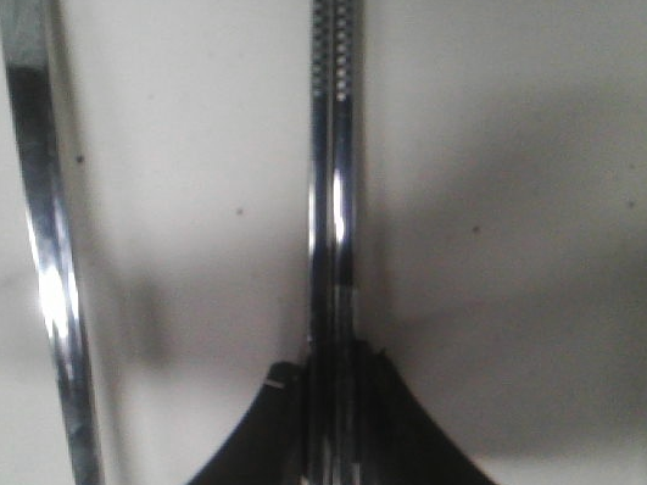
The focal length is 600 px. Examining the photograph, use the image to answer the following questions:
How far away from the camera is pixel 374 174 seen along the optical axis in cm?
11.1

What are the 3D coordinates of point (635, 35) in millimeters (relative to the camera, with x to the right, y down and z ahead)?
(53, -35, 103)

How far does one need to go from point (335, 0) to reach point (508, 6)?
2.9cm

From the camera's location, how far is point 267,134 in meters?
0.110

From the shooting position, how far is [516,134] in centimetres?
10.9

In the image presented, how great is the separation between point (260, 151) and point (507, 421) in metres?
0.075

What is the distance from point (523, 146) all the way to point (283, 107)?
0.144ft

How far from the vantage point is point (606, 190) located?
111 mm

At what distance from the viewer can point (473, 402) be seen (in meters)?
0.124

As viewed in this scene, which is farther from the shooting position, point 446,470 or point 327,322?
point 327,322

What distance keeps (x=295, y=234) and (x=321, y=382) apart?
30mm

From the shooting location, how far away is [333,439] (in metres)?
0.124

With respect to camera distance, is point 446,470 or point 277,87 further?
point 277,87

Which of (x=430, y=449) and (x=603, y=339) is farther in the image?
(x=603, y=339)

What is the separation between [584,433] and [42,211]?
11.5cm

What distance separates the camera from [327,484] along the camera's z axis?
0.127 meters

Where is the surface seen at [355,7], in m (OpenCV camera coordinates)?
(0.005, -0.040, 0.104)

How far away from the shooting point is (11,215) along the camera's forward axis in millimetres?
113

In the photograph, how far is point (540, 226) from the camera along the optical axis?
0.113m

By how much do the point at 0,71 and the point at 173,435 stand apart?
0.256 ft

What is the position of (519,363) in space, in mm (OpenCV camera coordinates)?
(39, 24, 121)
